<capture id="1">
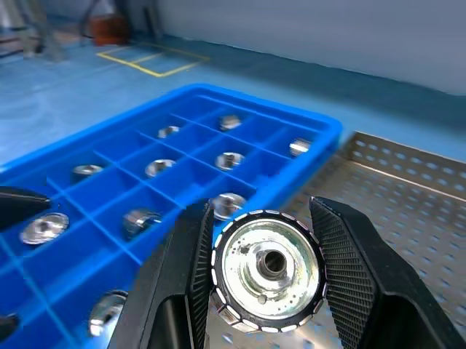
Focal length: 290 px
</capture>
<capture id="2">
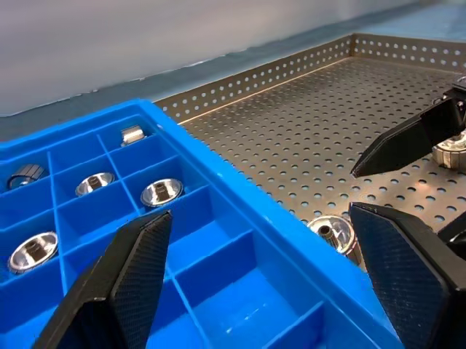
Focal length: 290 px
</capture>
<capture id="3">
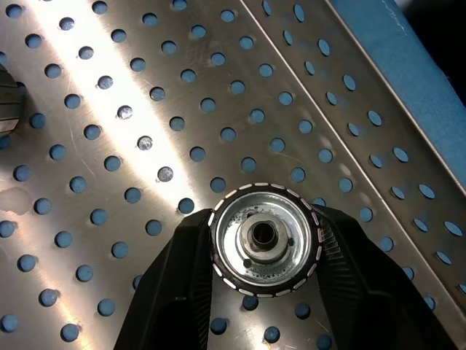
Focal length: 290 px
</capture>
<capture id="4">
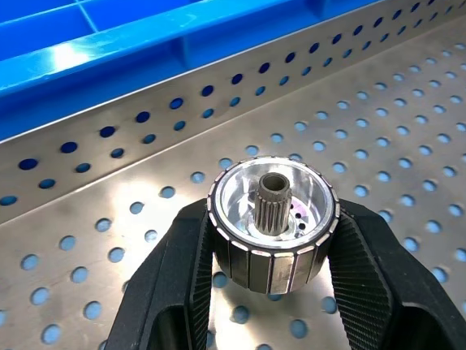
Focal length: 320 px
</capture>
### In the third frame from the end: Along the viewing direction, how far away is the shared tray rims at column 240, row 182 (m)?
0.174m

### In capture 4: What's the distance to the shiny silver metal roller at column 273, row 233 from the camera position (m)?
0.086m

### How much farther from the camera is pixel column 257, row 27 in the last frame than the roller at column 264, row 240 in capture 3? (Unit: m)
0.068m

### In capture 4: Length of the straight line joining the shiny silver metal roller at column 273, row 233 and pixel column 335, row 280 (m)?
0.023m

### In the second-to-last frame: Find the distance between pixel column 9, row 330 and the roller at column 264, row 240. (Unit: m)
0.108m

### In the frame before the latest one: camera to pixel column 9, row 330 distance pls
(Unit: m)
0.111m

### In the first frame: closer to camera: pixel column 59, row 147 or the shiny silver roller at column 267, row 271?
the shiny silver roller at column 267, row 271

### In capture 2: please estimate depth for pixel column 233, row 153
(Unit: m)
0.328m

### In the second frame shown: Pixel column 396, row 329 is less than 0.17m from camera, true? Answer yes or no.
yes

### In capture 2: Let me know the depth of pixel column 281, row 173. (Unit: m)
0.294m

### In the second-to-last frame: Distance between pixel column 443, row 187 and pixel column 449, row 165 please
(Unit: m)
0.011m

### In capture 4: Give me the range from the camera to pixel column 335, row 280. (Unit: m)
0.089m

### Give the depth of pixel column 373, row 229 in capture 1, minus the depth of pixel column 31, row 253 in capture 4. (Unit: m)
-0.066m

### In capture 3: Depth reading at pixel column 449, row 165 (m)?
0.131m

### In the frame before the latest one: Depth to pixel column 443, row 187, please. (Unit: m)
0.130m

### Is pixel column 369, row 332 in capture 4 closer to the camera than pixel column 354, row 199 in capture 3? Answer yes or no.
yes

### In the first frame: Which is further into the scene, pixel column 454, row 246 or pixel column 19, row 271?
pixel column 454, row 246

